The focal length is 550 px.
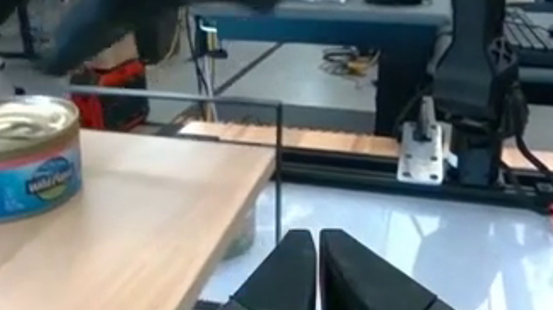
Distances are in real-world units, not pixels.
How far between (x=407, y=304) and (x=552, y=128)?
959 millimetres

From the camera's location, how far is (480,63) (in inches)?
21.09

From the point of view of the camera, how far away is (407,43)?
95.4 centimetres

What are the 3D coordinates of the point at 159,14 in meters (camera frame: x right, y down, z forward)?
(-0.053, -0.064, 0.250)

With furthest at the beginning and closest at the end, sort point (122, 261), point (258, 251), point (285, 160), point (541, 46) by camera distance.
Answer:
point (541, 46), point (285, 160), point (258, 251), point (122, 261)

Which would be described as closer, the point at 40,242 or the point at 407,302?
the point at 407,302

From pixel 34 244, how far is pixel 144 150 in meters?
0.123

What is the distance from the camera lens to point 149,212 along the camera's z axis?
298mm

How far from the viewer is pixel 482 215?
58.6cm

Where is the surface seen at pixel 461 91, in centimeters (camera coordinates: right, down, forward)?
(18.5, -6.4, 55.6)

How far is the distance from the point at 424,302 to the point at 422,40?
92.6cm

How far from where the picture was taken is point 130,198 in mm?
313

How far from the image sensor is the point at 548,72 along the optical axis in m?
0.892

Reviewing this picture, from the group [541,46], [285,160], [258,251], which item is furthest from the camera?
[541,46]

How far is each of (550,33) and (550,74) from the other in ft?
0.761

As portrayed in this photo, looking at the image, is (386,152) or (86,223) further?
(386,152)

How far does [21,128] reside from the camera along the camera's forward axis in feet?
0.976

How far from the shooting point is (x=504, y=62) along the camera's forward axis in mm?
547

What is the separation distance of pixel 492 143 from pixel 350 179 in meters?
0.158

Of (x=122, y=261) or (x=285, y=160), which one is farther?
(x=285, y=160)

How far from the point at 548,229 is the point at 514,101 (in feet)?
0.441

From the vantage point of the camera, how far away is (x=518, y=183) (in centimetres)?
61.8

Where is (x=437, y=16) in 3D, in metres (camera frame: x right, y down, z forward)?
(0.273, -0.236, 0.940)
